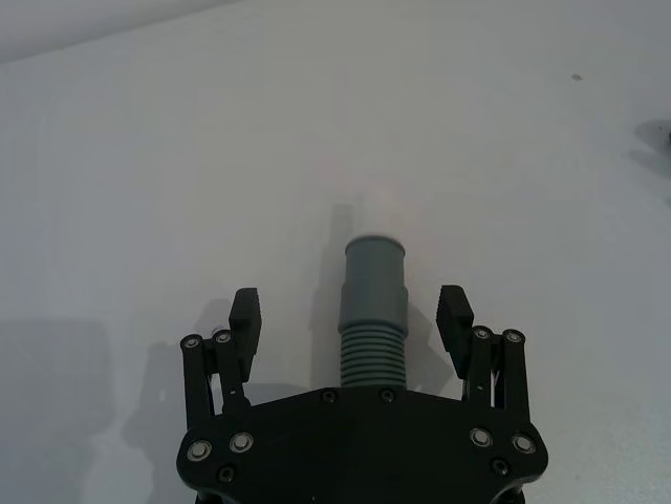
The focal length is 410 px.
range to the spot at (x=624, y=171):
0.234 m
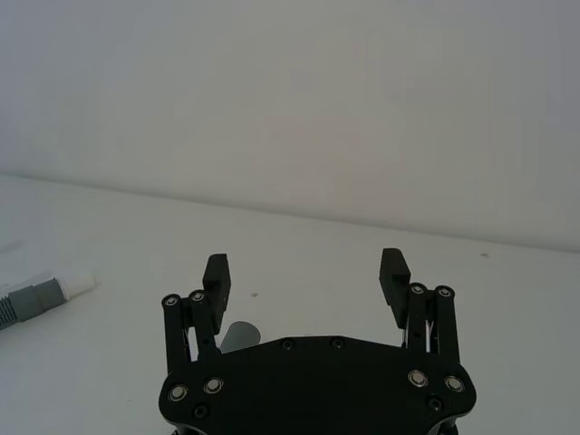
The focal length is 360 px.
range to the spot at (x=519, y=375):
0.243 m
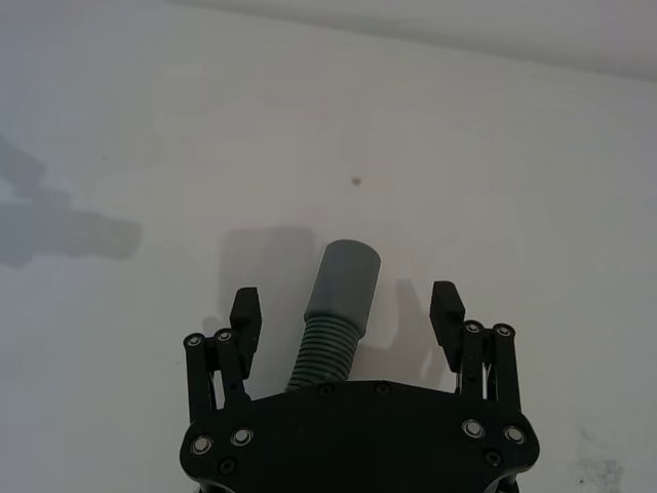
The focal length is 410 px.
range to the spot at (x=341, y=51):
0.295 m
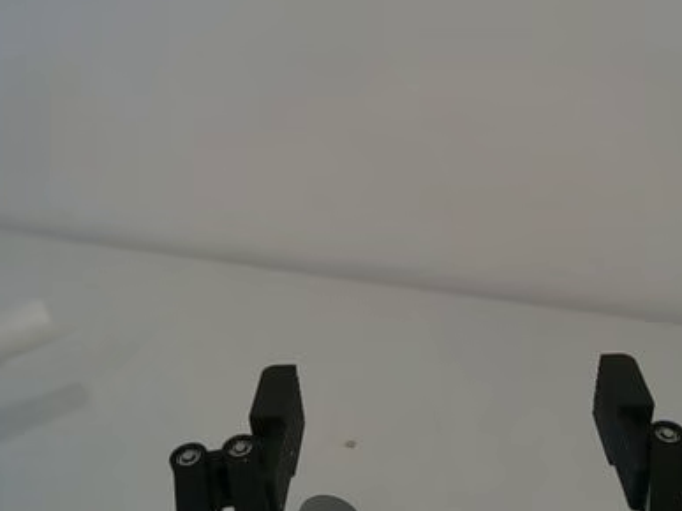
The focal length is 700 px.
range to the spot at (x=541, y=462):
0.312 m
